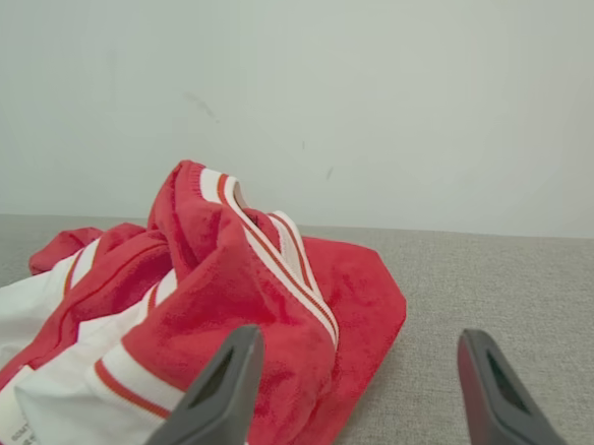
Query: Distance of pixel (488, 106) from the lens?
(A) 59.0 centimeters
(B) 27.4 centimeters
Result: A
Query: From where this photo was taken, how far away is pixel (156, 386)?
(A) 16.1 centimeters
(B) 28.5 centimeters
Result: A
Query: Which one is closer up, pixel (415, 403) or pixel (371, 213)?
(A) pixel (415, 403)
(B) pixel (371, 213)
Result: A
Query: Is the gap between the camera and pixel (17, 23) smaller than 100 centimeters?
(A) Yes
(B) No
Result: A
Query: Depth to pixel (502, 317), please.
(A) 17.3 centimeters
(B) 29.9 centimeters
Result: B
Query: For the log: distance between pixel (488, 106) and pixel (502, 317)?
(A) 20.9 centimeters
(B) 36.5 centimeters
Result: B
Query: depth from camera for pixel (98, 293)
(A) 49.6 centimeters
(B) 22.8 centimeters
Result: B
Query: Find the distance between pixel (17, 23) and pixel (371, 213).
(A) 49.0 centimeters
(B) 9.7 centimeters
(C) 16.7 centimeters
(D) 28.6 centimeters
Result: A
